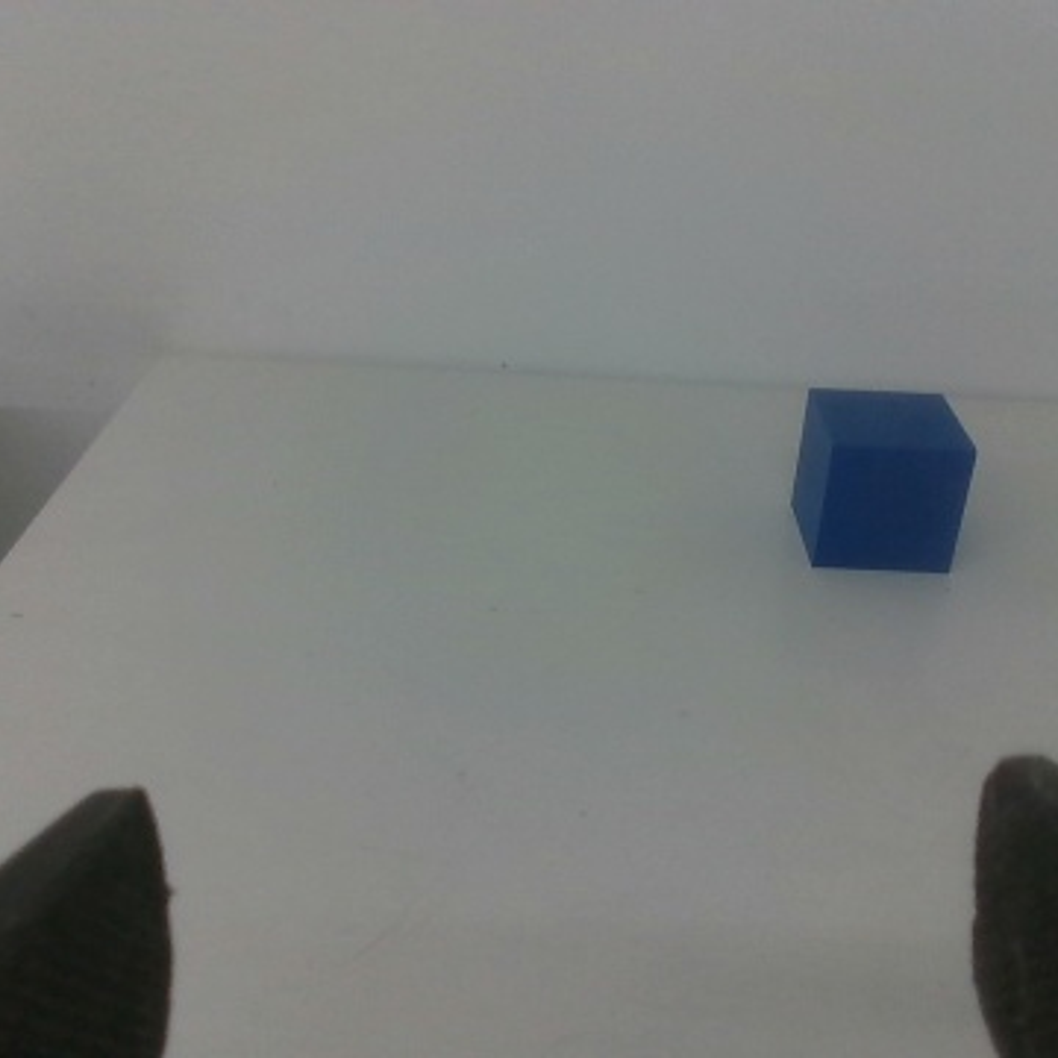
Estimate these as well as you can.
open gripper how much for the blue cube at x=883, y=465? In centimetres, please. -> About 6 centimetres across.
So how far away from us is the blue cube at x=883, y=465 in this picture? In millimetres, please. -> 465 millimetres.
